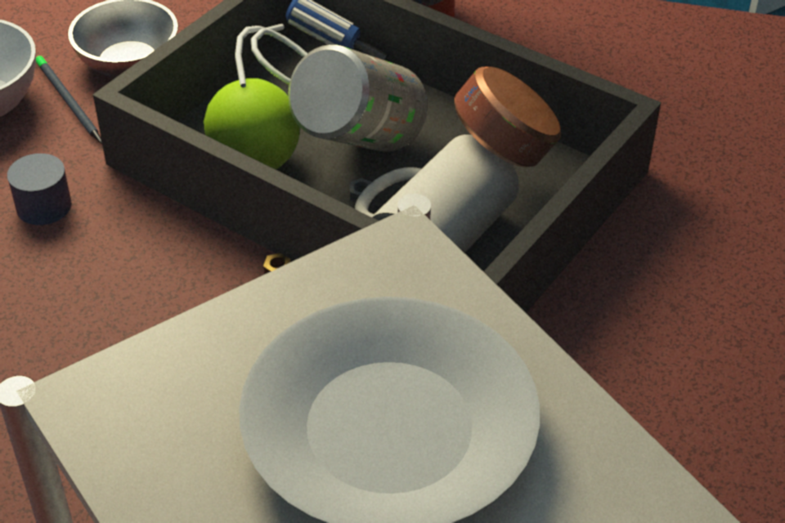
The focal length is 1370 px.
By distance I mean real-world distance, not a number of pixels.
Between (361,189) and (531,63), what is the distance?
0.178m

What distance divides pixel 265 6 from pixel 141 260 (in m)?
0.290

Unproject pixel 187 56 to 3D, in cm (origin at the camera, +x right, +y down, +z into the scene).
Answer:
(-17.5, -17.5, 117.2)

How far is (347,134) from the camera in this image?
3.531 ft

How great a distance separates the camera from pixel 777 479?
937 mm

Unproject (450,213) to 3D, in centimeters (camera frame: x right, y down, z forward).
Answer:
(4.4, -3.6, 102.8)

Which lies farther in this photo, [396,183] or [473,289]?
[396,183]

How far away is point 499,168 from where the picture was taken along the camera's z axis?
1.066 metres

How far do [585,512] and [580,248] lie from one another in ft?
1.498

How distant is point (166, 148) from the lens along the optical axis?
3.584ft

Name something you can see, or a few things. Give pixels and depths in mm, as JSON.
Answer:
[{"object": "bowl", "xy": [120, 33], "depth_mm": 1280}, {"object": "cylinder", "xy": [39, 189], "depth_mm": 1085}]

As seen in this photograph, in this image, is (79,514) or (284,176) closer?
(79,514)

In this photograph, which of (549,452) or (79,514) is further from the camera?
(79,514)

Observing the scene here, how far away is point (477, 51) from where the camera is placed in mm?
1176

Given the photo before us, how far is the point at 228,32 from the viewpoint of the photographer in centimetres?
120.7

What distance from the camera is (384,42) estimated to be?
1.237 meters

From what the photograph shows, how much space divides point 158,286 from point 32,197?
0.422 feet

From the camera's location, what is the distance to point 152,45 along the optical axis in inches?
50.15
